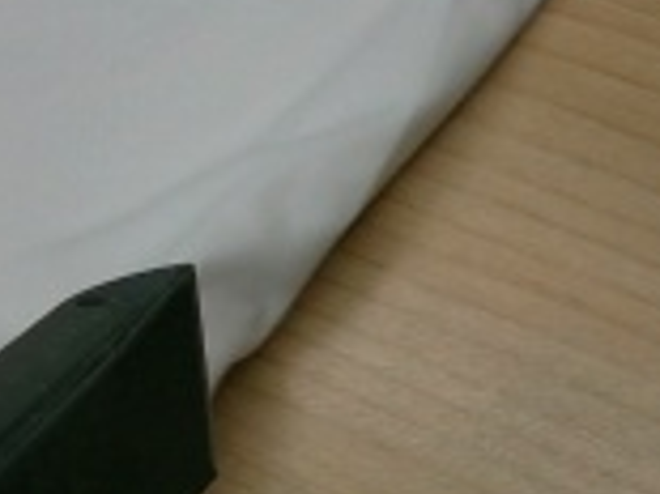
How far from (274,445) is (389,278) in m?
0.029

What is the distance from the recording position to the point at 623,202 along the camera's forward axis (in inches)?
5.35

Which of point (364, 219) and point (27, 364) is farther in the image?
point (364, 219)

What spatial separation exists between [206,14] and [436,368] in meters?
0.081

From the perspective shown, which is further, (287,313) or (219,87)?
(219,87)

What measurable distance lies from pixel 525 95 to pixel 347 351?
5.1 cm

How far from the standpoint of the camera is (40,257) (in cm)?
15.8

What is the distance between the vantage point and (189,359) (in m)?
0.092

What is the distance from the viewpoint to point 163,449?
0.283 ft

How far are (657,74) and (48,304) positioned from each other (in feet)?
0.333

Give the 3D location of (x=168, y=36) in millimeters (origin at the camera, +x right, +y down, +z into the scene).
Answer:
(-27, -37, 173)

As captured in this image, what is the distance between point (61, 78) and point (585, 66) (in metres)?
0.091

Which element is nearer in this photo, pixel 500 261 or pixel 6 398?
pixel 6 398

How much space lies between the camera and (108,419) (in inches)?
3.09

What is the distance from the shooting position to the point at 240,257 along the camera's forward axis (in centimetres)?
13.9

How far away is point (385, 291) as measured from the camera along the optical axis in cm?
14.0

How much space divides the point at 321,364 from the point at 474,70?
0.055 m

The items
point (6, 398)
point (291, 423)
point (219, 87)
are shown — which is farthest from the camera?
point (219, 87)

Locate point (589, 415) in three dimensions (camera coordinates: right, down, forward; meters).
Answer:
(0.035, 0.023, 0.123)

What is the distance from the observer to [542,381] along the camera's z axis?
12.7 centimetres

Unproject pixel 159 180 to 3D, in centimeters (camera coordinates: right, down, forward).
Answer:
(-2.6, -1.1, 16.0)

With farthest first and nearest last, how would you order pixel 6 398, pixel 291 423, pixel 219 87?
1. pixel 219 87
2. pixel 291 423
3. pixel 6 398

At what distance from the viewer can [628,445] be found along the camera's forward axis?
0.393 feet
